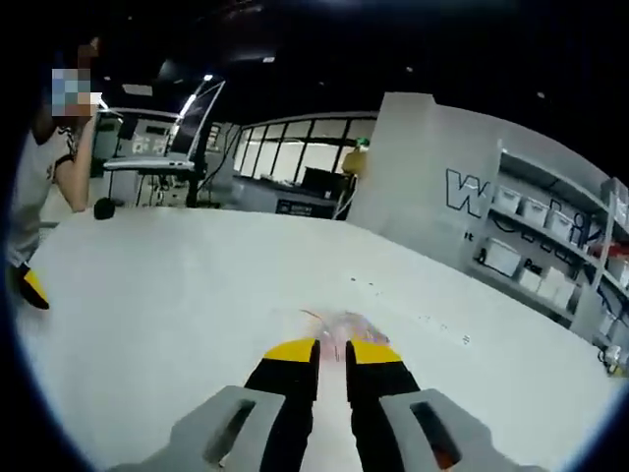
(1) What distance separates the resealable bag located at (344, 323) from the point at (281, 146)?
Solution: 505.2 centimeters
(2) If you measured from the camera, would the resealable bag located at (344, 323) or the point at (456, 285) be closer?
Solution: the resealable bag located at (344, 323)
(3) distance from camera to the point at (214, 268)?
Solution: 27.4 centimeters
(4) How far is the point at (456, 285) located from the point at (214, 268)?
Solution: 63.7 centimeters
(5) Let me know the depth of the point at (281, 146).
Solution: 452.0 centimeters
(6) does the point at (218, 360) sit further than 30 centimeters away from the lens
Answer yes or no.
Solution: no
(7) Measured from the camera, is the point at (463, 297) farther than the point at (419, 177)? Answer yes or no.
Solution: no
